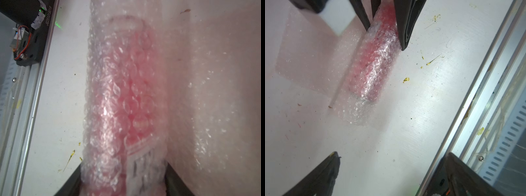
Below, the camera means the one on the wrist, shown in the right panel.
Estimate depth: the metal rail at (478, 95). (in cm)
Looks like 22.1 cm.
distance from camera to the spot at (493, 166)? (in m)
Estimated at 0.233 m.
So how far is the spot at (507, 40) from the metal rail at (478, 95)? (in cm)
That's roughly 10.7 cm.
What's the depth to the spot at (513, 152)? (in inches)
That's 9.1 in.
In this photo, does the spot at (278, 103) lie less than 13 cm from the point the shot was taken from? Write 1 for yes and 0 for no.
0
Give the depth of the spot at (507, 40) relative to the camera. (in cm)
It's 21.3 cm away.
